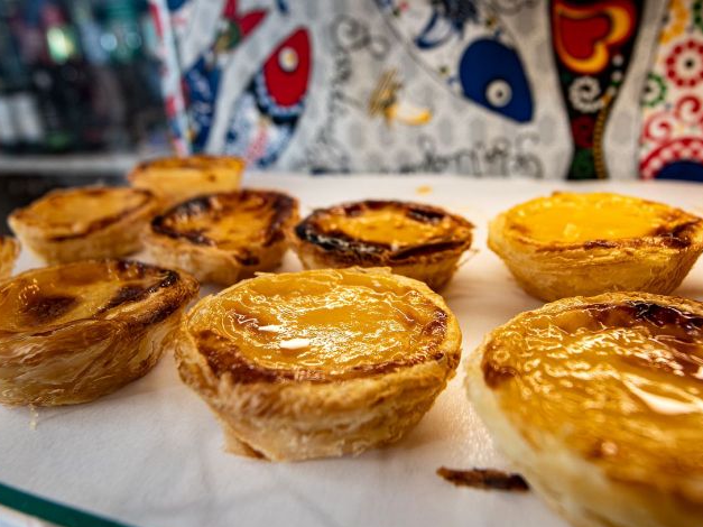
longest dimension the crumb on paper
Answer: 21 millimetres.
